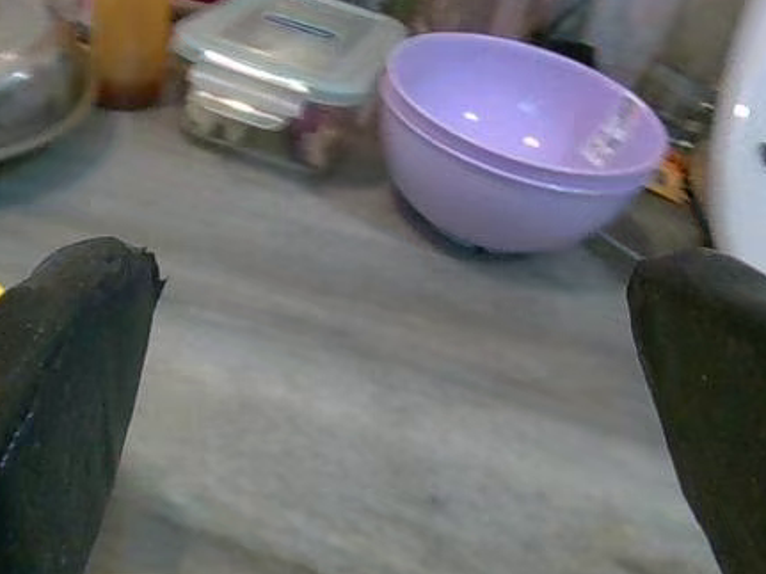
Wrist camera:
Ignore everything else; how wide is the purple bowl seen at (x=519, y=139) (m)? about 0.129 meters
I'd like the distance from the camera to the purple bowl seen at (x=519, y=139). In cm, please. about 41.2 centimeters
